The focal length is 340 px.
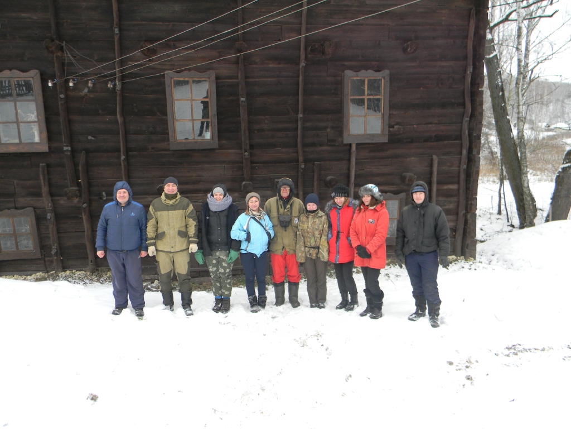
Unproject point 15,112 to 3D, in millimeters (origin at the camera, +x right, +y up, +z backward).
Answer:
(-5562, 2099, -7027)

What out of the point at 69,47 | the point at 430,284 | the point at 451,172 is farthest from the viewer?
the point at 451,172

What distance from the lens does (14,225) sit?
291 inches

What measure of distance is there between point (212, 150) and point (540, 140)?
20283 millimetres

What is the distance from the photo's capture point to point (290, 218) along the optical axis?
17.3ft

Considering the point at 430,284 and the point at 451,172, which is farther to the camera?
the point at 451,172

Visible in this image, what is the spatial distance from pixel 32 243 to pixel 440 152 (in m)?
9.53

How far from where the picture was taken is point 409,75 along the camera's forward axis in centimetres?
777

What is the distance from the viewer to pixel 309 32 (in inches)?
292

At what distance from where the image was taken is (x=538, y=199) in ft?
52.7

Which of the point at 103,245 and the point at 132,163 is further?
the point at 132,163

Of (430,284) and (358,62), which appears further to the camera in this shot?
(358,62)

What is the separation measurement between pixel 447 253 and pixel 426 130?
435cm

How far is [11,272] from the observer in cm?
753

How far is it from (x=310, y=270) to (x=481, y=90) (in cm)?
613

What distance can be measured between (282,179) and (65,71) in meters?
5.40

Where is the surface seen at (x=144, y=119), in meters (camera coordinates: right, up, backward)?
(-3.02, 2.02, -7.30)

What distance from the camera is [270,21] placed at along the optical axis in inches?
287

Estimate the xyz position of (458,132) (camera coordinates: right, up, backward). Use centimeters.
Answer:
(410, 194, -807)

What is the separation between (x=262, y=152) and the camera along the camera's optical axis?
770 cm

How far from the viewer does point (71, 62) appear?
276 inches

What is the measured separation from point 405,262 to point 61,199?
7.15m

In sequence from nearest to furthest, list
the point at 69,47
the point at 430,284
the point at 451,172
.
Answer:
the point at 430,284
the point at 69,47
the point at 451,172
